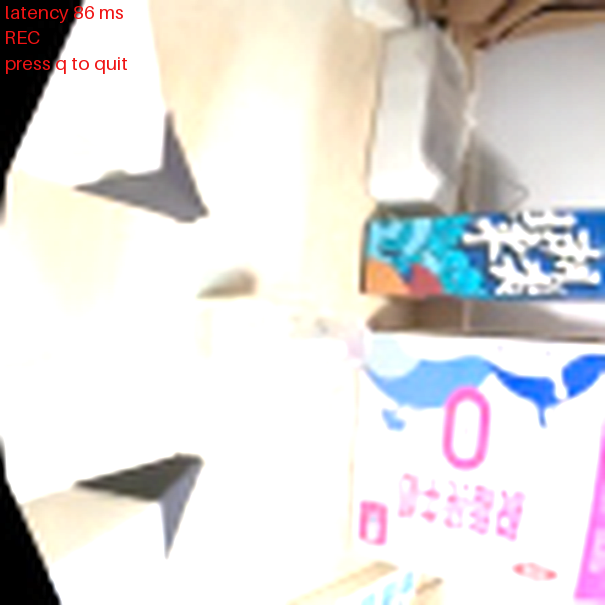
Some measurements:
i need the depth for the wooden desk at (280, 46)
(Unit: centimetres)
It's about 35.1 cm away.
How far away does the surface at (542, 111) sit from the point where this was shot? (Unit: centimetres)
Roughly 52.1 cm.
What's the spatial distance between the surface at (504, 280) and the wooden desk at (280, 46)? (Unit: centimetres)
About 26.7 cm, straight-line.
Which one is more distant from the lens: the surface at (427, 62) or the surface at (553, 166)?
That would be the surface at (553, 166).
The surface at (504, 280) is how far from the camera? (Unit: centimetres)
Around 35.7 cm.
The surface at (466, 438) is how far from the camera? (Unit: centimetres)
Looks like 36.8 cm.
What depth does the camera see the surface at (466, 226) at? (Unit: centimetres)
38.1 cm.
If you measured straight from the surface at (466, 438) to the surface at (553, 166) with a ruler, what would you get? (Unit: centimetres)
roughly 35.9 cm
